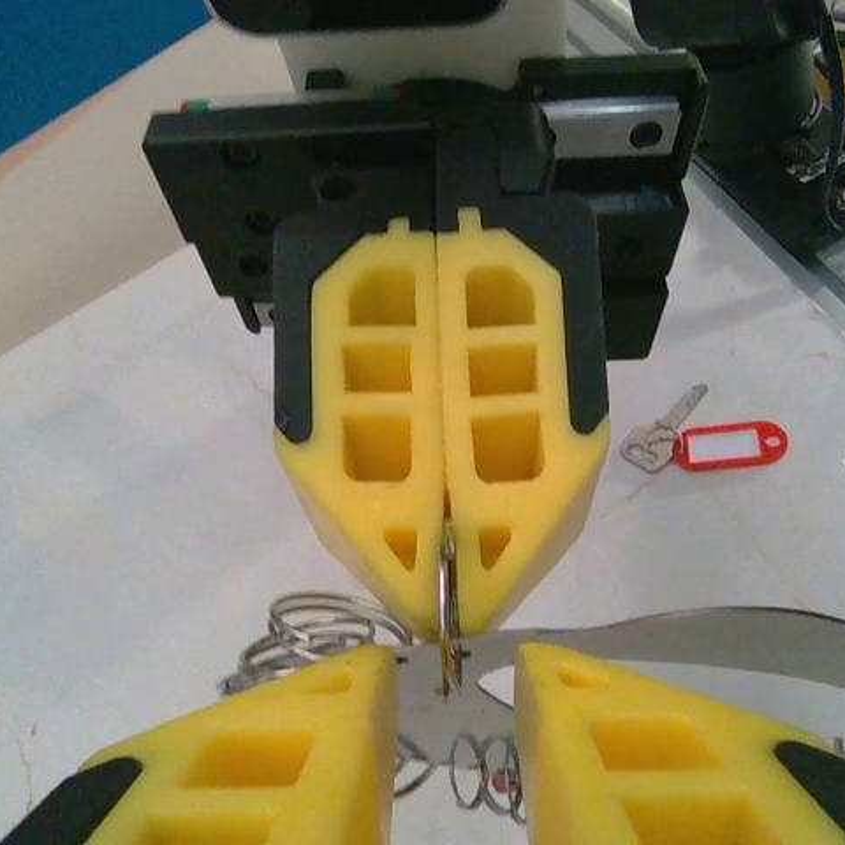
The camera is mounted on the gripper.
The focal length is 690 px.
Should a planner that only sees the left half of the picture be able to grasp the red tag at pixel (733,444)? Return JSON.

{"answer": "no"}

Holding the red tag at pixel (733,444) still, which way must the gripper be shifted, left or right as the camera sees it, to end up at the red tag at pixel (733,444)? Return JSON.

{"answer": "right"}

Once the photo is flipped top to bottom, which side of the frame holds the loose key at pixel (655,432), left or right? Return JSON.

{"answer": "right"}

